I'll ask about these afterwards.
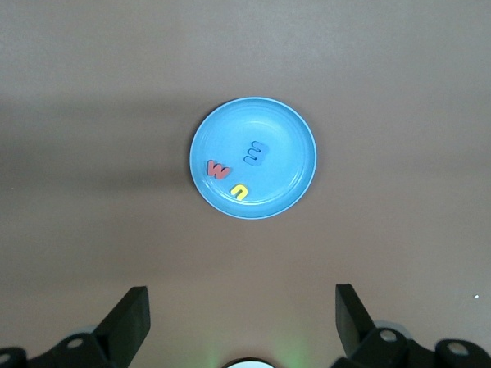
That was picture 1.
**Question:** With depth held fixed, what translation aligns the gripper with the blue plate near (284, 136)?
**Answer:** Just 46 mm to the right and 80 mm up.

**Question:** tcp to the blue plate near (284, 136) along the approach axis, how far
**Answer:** Looks like 349 mm.

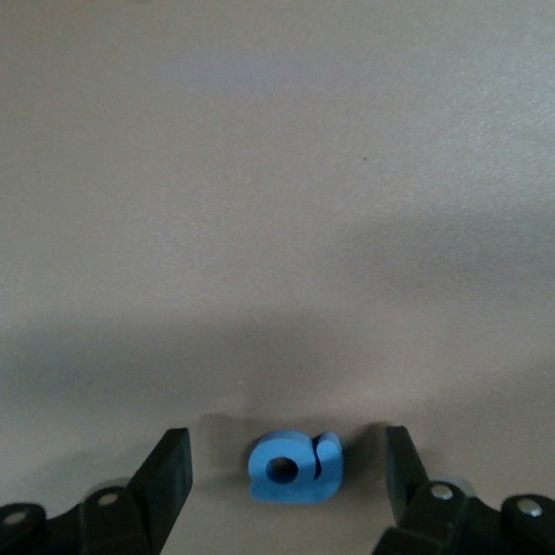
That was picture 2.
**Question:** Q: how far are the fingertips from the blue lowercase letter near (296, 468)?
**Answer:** The gap is 10 mm.

